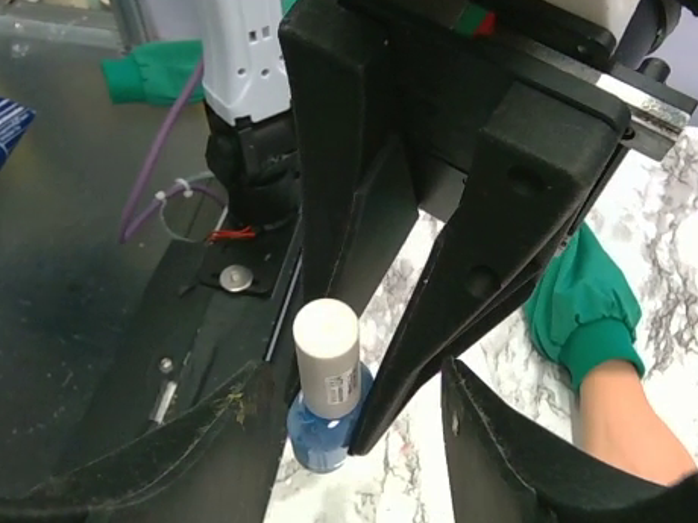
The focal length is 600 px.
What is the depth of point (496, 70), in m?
0.110
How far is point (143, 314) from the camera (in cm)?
52.5
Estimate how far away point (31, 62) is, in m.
0.747
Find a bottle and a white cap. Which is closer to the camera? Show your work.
Bottle: at (323, 414), depth ≈ 16.4 cm
White cap: at (326, 323), depth ≈ 13.4 cm
Comparison: 13.4 < 16.4
Closer to the camera: white cap
